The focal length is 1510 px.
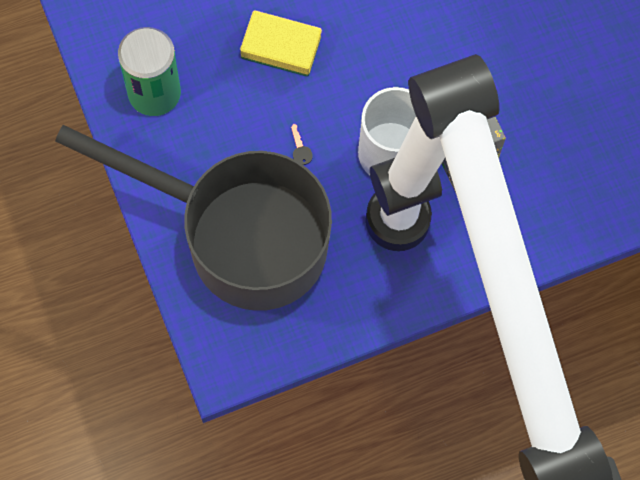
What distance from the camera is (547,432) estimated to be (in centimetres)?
134.2

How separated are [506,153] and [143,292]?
83.6 cm

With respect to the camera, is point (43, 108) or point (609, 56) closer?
point (609, 56)

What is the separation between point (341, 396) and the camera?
2451 millimetres

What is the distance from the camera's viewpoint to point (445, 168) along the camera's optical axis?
185.9cm

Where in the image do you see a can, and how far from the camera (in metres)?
(150,71), 1.770 metres

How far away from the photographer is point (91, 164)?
101.18 inches

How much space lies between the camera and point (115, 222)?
2.54 metres

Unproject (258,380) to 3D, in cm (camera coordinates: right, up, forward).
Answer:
(-7.2, -16.5, 178.0)

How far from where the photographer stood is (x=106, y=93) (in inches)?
74.50

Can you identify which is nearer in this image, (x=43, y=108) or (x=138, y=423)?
(x=138, y=423)

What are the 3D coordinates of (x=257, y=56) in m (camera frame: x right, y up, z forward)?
(-0.078, 0.229, 1.889)

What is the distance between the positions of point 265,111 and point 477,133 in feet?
1.89

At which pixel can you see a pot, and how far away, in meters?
(241, 221), 1.838 meters

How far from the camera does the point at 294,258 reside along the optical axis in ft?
5.98

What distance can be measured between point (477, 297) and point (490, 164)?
0.48 m

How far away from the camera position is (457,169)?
1359mm

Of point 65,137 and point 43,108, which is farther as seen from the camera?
point 43,108

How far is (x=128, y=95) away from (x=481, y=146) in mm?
642
